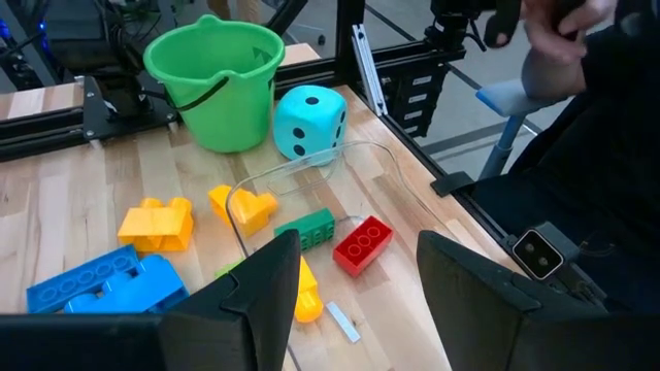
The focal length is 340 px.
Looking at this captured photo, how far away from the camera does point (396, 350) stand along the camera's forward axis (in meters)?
0.31

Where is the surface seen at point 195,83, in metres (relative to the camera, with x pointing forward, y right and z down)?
(0.361, -0.148, -0.114)

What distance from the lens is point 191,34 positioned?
445 millimetres

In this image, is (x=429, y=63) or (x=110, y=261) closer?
(x=110, y=261)

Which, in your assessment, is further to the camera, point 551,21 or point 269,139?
point 269,139

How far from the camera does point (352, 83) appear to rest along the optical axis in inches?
24.22

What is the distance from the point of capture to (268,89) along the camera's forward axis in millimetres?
423

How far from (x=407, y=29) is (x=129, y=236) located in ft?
9.74

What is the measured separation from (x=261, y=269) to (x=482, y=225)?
39.2 cm

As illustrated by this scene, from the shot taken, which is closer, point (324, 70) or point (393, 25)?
point (324, 70)

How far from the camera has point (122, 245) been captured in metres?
0.37

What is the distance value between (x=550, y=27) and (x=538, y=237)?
0.21 m

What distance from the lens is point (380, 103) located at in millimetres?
561

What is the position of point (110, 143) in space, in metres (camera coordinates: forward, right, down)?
(0.484, -0.323, -0.066)

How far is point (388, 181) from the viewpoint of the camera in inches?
17.92

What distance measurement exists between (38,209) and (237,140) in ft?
0.82

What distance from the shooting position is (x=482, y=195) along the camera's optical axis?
0.65 metres
